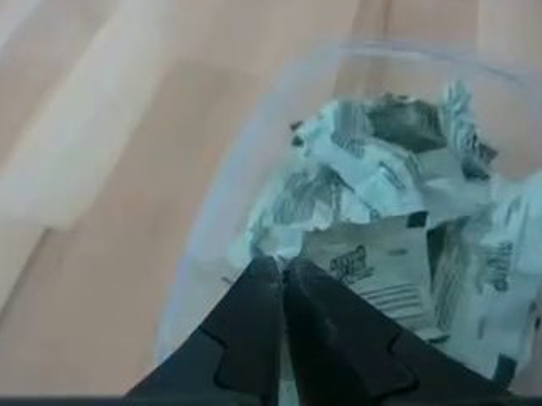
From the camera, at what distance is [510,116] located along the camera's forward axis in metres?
0.227

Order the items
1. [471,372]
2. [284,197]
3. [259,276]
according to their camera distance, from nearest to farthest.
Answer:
[471,372] < [259,276] < [284,197]

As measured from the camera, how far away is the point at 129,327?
17.8 cm

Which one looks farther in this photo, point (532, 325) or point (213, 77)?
point (213, 77)

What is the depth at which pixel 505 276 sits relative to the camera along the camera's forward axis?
0.454 feet

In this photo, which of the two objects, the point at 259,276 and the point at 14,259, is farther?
the point at 14,259

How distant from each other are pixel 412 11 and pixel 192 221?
154mm

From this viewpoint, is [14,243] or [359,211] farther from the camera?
[14,243]

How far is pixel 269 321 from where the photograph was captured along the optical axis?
0.255 feet

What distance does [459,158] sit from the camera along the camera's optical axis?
163 millimetres

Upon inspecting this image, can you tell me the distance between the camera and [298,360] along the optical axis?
93 mm

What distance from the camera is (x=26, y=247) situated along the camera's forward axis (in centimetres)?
19.4

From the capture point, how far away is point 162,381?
0.061 metres

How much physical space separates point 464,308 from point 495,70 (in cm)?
14.3

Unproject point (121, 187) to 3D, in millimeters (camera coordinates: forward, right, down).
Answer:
(209, -58, -6)

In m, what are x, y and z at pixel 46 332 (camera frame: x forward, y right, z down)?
(0.177, -0.074, 0.042)

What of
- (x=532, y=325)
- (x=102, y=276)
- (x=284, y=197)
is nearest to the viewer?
(x=532, y=325)

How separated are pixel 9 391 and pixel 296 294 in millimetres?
121

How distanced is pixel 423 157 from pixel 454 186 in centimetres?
1.3

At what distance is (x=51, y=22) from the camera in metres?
0.268

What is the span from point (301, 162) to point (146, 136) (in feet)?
0.279

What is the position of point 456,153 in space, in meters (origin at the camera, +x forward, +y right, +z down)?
(0.164, 0.054, -0.014)
